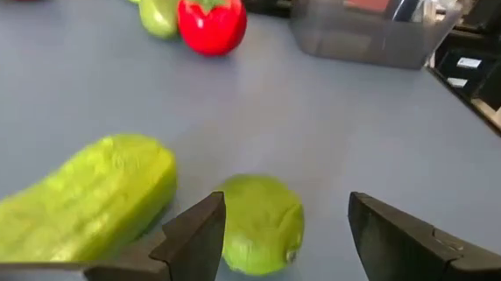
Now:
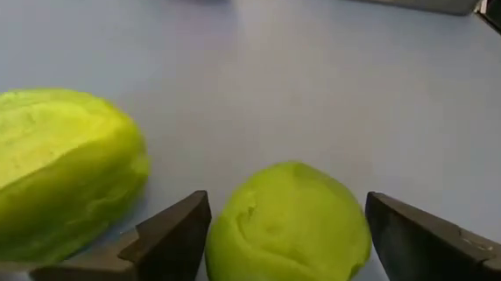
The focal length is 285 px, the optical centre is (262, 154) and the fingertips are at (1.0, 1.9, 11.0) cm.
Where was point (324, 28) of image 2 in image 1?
[304, 80]
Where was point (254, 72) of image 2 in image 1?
[252, 116]
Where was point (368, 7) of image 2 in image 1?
[340, 63]
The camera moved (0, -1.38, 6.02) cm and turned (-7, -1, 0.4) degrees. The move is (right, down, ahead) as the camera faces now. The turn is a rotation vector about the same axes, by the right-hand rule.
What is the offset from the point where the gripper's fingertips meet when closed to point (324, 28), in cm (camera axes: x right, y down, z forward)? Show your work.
Match in image 1: (304, 80)
Lens distortion: small
With the camera's turn undone = (304, 80) rotated by (7, 1, -0.4) degrees = (310, 41)
Disparity in x = 310 - 324 = -14 px
Pixels from centre = 310 - 262 = 48 px
Depth = (focal length * move right - pixels from centre * move ahead) / disparity = (285 * 0 - 48 * 6.02) / (-14) = (0 - 288.96) / (-14) = -288.96 / (-14) = 20.6 cm
Right of the camera = (x - centre x) * depth / focal length = (324 - 262) * 20.6 / 285 = 4.5 cm
Down from the camera = (y - centre y) * depth / focal length = (28 - 154) * 20.6 / 285 = -9.1 cm
Offset = (right, down, depth) - fingertips = (4.5, -9.1, 20.6) - (1.0, 1.9, 11.0) = (3.5, -11.0, 9.6) cm
If I closed now, would that point be between the fingertips? no
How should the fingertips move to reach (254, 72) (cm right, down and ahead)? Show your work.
Match in image 1: (252, 116)
Lens distortion: small
With the camera's turn undone = (252, 116) rotated by (7, 1, -0.4) degrees = (256, 80)
Disparity in y = 80 - 72 = 8 px, too small to triangulate
Depth ≈ 16.4 cm
Right of the camera = (x - centre x) * depth / focal length = (254 - 262) * 16.4 / 285 = -0.5 cm
Down from the camera = (y - centre y) * depth / focal length = (72 - 154) * 16.4 / 285 = -4.7 cm
Offset = (right, down, depth) - fingertips = (-0.5, -4.7, 16.4) - (1.0, 1.9, 11.0) = (-1.5, -6.6, 5.4) cm
If I closed now, would that point be between the fingertips? no
